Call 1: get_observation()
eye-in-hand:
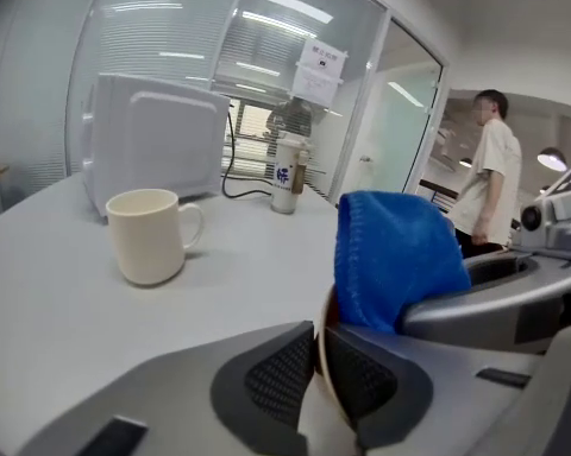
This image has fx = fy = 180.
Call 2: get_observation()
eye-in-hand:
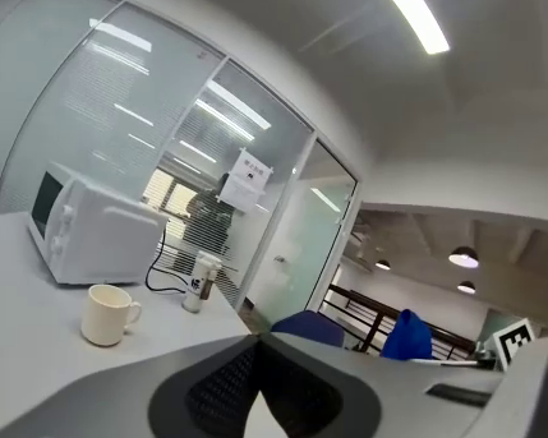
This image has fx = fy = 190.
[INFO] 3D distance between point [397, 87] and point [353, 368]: 306.0cm
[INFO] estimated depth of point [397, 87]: 203.6cm
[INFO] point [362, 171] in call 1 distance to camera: 184.8cm
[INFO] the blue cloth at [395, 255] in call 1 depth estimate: 7.3cm
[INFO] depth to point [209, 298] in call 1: 19.2cm
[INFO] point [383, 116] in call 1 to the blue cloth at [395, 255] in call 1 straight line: 200.2cm
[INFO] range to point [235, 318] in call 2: 63.8cm
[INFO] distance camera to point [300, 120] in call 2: 183.2cm
